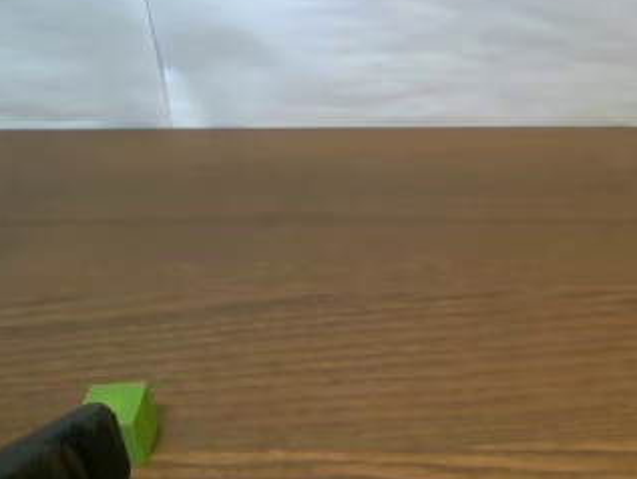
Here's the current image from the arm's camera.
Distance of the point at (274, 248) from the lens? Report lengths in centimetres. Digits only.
46.4
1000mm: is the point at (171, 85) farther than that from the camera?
No
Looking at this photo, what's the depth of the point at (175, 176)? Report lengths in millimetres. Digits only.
568
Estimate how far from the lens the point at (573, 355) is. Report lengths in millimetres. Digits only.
345
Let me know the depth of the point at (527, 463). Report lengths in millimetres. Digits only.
290
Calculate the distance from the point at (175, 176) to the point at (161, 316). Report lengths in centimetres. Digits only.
18.5
